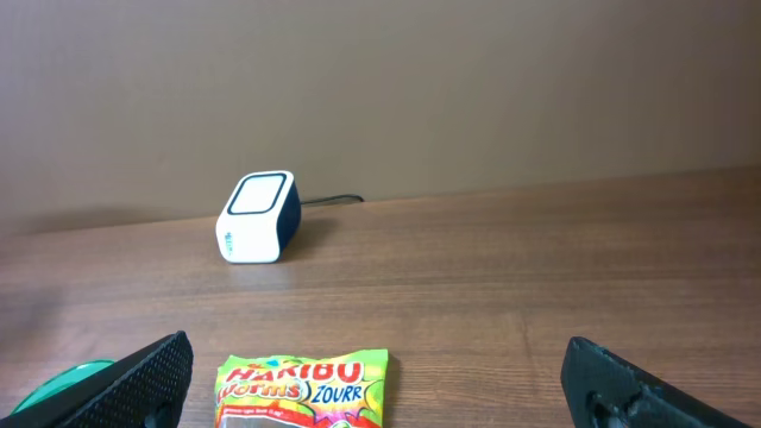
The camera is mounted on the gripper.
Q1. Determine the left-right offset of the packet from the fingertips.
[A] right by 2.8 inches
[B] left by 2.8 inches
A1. [B] left by 2.8 inches

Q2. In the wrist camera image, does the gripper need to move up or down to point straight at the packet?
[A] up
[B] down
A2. [B] down

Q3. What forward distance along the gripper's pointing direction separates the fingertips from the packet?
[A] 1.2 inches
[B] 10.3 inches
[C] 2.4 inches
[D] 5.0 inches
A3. [D] 5.0 inches

